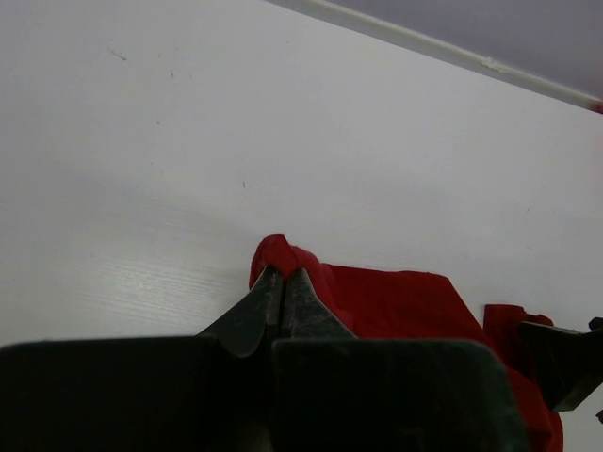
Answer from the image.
> Could you estimate how far the spot at pixel (418,321) is from the camera? I need it in cm. No need to be exact.
38 centimeters
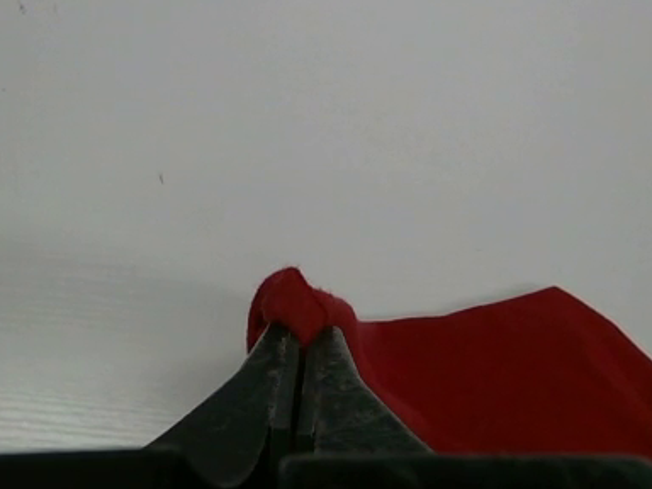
> Could you estimate how far the spot at pixel (354,447) is from the camera? I need it in cm. No need to be exact.
8 centimeters
